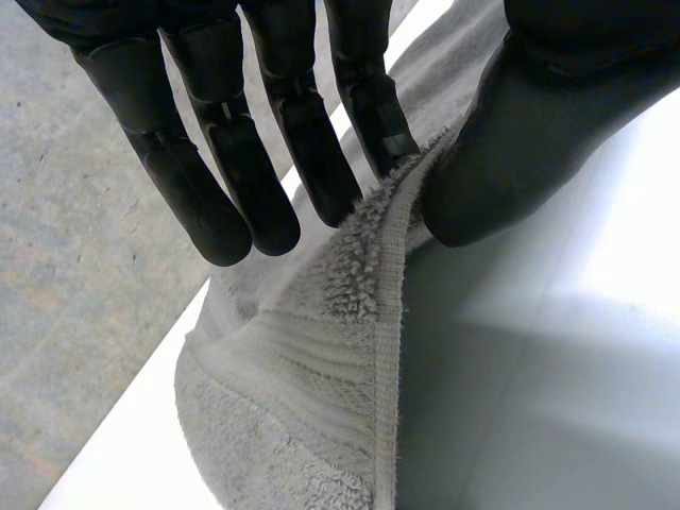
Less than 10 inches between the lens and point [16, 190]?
No

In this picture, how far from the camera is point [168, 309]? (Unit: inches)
Point [168, 309] sits about 23.5 inches away.

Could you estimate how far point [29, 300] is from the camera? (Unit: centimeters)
The depth is 51.3 centimeters.

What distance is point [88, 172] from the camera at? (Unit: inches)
It's roughly 21.6 inches from the lens.

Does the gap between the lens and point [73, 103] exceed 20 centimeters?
Yes

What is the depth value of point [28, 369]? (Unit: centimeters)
Roughly 51.0 centimeters from the viewpoint.

